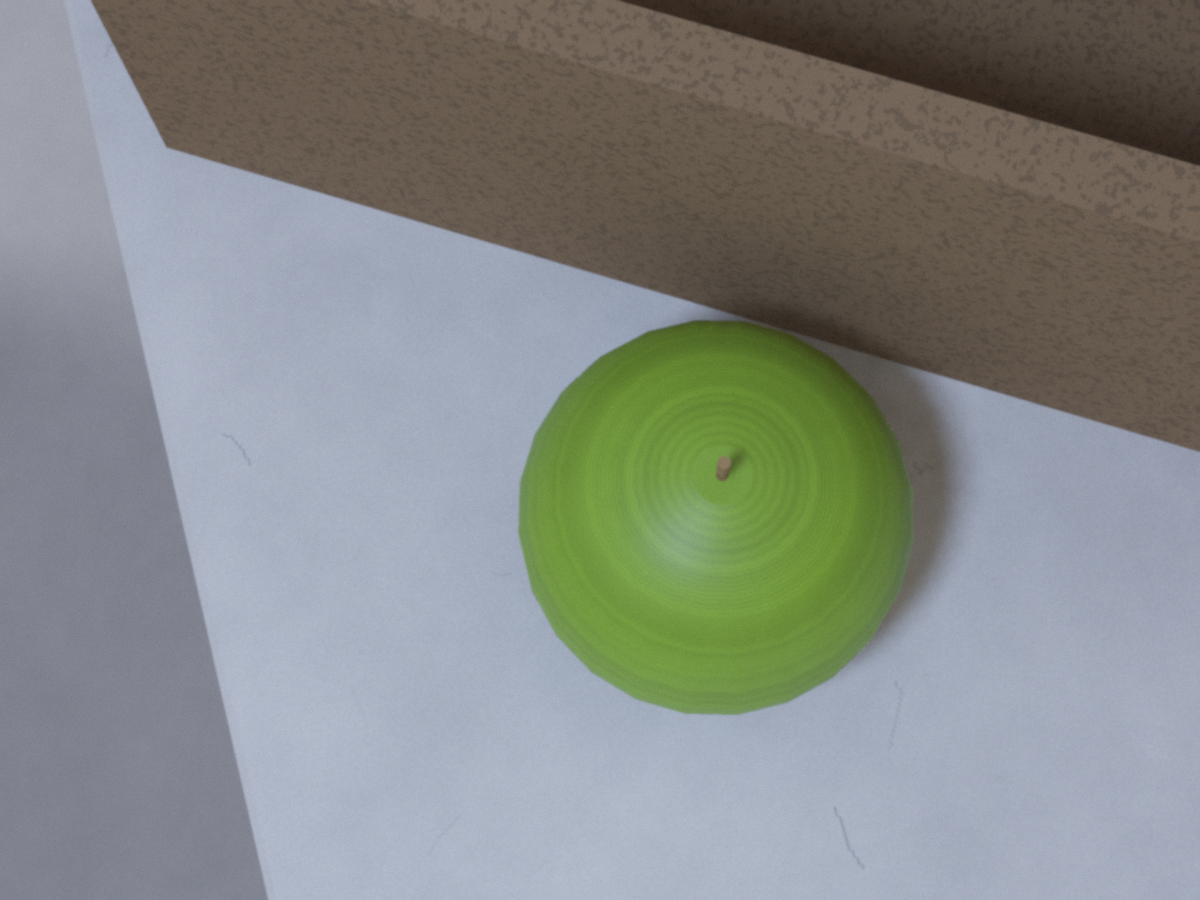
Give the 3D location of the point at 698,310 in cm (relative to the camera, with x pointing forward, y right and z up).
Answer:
(53.8, 2.2, 3.2)

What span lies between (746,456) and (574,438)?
3.6 cm

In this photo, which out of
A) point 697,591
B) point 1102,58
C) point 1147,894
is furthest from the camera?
point 1102,58

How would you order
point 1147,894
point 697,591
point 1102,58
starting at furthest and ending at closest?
point 1102,58 → point 1147,894 → point 697,591

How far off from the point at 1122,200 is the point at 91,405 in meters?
1.021

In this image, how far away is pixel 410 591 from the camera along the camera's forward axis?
0.523 meters

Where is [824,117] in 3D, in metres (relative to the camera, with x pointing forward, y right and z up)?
(0.421, 0.040, 0.059)

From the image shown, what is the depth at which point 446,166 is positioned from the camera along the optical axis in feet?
1.643

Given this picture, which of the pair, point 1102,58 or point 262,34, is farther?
point 1102,58

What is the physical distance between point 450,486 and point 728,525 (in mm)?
98

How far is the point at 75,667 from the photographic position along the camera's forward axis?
4.349 ft

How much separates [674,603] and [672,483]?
0.023m

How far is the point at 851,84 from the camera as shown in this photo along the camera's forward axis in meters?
0.423

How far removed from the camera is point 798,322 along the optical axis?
0.529m

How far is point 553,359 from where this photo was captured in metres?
0.536

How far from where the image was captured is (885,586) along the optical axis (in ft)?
1.538

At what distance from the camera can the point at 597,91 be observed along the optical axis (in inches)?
17.11

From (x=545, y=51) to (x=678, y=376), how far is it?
73mm

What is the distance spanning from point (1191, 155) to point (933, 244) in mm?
116

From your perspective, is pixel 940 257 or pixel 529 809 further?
pixel 529 809

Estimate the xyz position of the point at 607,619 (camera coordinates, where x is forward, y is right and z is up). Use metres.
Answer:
(0.461, 0.001, -0.033)

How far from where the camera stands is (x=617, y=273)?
1.756ft

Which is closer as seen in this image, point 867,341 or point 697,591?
point 697,591
